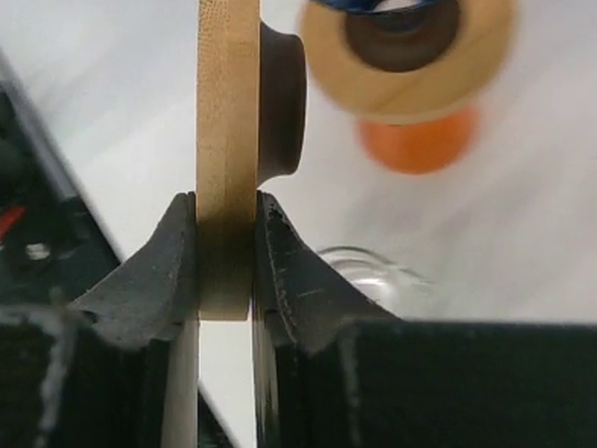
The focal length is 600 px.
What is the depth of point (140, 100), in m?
0.55
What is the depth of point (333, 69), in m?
0.34
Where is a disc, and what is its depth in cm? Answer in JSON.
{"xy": [227, 196], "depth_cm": 11.5}
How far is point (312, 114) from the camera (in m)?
0.48
